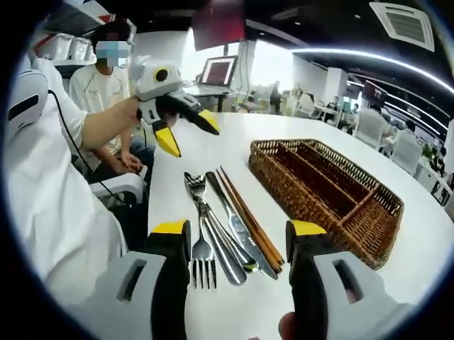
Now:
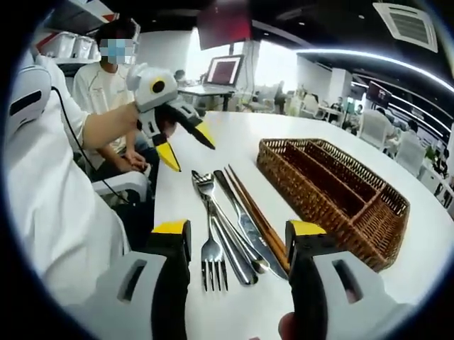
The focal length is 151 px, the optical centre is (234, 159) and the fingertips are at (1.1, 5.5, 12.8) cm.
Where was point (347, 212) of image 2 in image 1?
[339, 213]
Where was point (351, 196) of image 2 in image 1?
[342, 197]
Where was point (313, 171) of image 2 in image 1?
[305, 171]
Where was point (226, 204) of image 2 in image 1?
[217, 205]
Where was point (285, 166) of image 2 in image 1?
[275, 167]
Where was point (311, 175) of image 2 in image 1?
[302, 176]
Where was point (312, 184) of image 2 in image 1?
[303, 185]
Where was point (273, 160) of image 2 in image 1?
[264, 161]
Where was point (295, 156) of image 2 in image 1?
[287, 157]
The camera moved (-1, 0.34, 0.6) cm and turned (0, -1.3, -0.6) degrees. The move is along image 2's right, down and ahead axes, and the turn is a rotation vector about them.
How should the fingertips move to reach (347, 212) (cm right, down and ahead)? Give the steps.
Same point in image 1: (339, 213)
Lens distortion: too large to triangulate
Estimated depth ≈ 19.6 cm
Right of the camera ≈ 19.7 cm
Down from the camera ≈ 9.4 cm
Offset = (right, down, depth) − fingertips = (19.7, 9.4, 19.6) − (1.1, 5.5, 12.8) = (18.6, 3.9, 6.8) cm
Between the fingers? no
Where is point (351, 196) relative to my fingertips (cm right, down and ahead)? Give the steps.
Same point in image 1: (342, 197)
Lens distortion: too large to triangulate
Estimated depth ≈ 19.3 cm
Right of the camera ≈ 19.7 cm
Down from the camera ≈ 6.3 cm
Offset = (right, down, depth) − fingertips = (19.7, 6.3, 19.3) − (1.1, 5.5, 12.8) = (18.6, 0.8, 6.5) cm
Between the fingers? no
